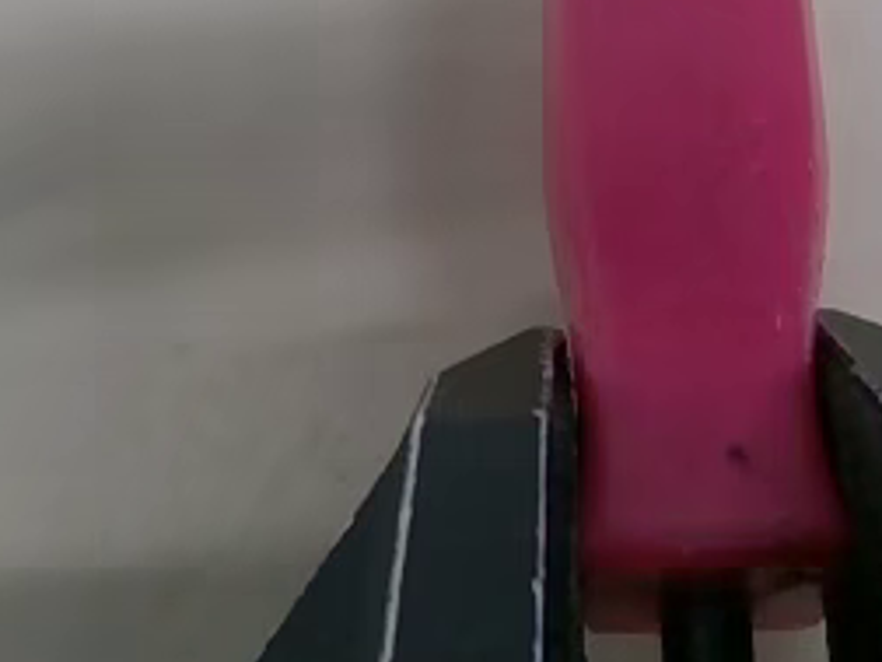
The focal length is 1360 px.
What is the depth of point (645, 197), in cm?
9.1
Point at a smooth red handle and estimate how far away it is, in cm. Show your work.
Position in the image: (687, 110)
Edges: (550, 119), (816, 106)
Span in pixels = √((816 - 550)² + (119 - 106)²) = 266 px
True span ≈ 1.9 cm
Depth = focal length · true span / span in pixels = 1360 · 1.9 / 266 = 9.7 cm
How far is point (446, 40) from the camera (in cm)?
12.6
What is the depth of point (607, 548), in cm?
8.1
